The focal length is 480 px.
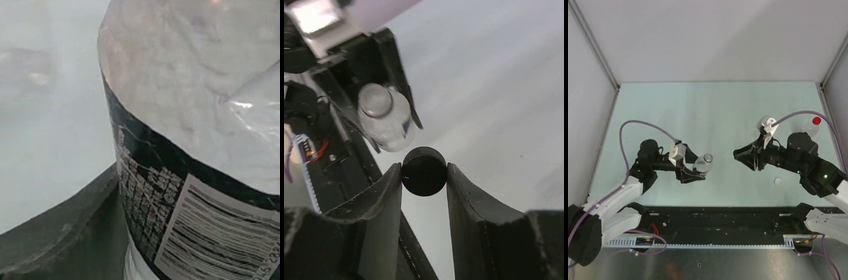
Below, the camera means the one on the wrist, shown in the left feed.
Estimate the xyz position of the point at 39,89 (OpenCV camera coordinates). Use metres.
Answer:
(-0.079, -0.042, 0.405)

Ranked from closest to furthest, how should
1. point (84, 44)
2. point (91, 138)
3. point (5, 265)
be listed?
point (5, 265) → point (91, 138) → point (84, 44)

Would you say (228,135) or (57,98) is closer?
(228,135)

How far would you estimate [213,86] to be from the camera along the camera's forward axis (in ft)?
0.273

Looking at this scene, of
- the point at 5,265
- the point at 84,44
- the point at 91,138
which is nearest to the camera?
the point at 5,265

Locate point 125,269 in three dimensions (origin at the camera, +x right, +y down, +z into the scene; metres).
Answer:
(-0.003, 0.035, 0.134)

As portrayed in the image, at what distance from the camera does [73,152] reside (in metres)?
0.368

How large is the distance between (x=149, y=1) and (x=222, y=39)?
1.6 cm

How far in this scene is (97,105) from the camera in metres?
0.391

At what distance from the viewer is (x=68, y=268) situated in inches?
3.70

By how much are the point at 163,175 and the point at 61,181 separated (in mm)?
270

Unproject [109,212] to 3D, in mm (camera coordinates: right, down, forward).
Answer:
(-7, 18, 120)

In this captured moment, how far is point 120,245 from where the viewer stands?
131mm

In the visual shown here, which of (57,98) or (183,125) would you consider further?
(57,98)

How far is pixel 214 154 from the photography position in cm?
8.5

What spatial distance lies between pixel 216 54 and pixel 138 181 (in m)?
0.032

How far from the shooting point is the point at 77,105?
393mm

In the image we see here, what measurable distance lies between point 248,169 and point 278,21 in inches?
1.06

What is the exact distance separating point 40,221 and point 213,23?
0.053m

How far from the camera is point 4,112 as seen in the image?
0.394 meters

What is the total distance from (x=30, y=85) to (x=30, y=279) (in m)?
0.343

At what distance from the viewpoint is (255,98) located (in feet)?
0.270
